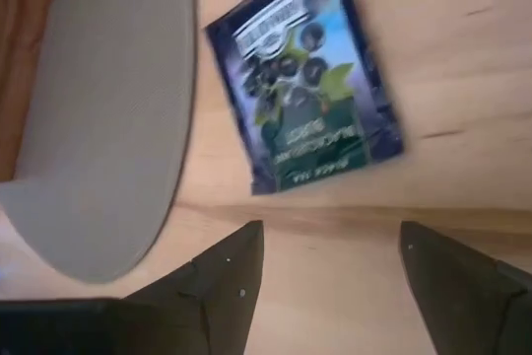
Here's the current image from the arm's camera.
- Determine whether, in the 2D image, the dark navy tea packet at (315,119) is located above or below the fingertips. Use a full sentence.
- In the 2D image, the dark navy tea packet at (315,119) is above the fingertips.
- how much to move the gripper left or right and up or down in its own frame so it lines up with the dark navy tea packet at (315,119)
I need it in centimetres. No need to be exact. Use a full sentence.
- To line the gripper up with the dark navy tea packet at (315,119) in its own frame, it should move 1 centimetre left and 4 centimetres up.
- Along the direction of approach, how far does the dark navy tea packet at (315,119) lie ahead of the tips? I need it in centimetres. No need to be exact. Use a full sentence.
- Projected onto the approach axis, the distance from the fingertips to the dark navy tea packet at (315,119) comes to 2 centimetres.
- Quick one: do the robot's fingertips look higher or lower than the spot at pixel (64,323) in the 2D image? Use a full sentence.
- The robot's fingertips are higher in the 2D image.
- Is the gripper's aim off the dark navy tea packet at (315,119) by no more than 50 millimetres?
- Yes.
